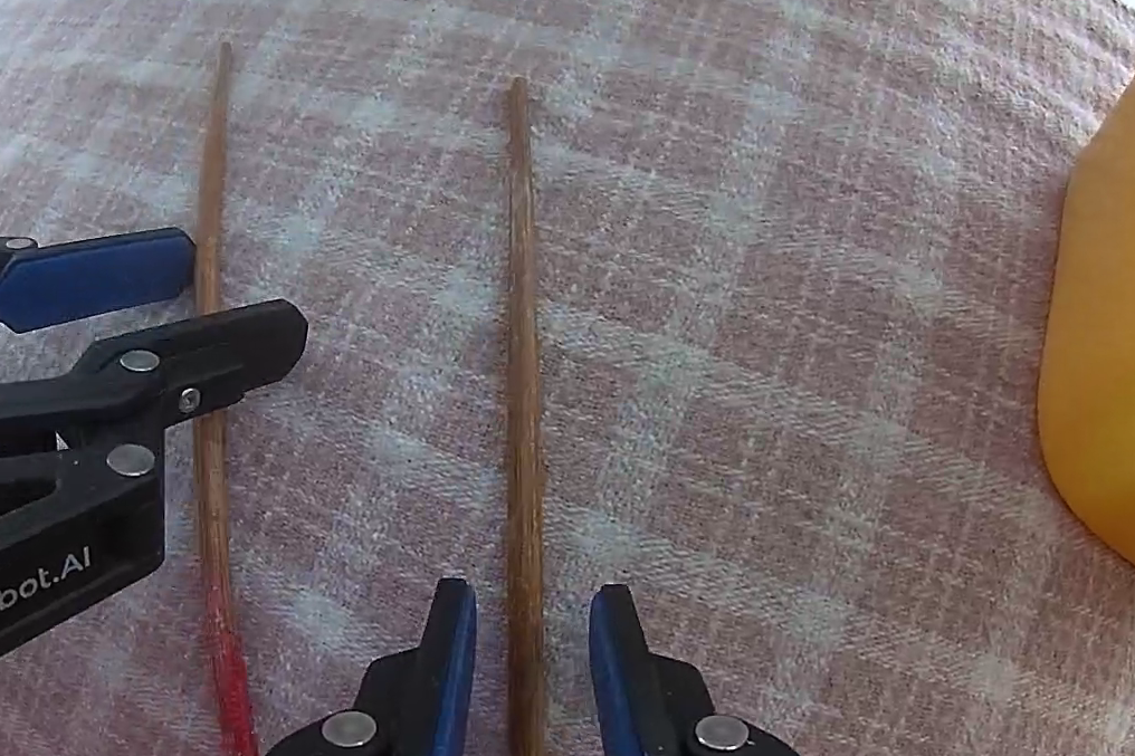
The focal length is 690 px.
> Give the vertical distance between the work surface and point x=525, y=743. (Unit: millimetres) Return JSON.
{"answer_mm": 0}
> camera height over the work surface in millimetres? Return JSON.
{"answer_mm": 140}
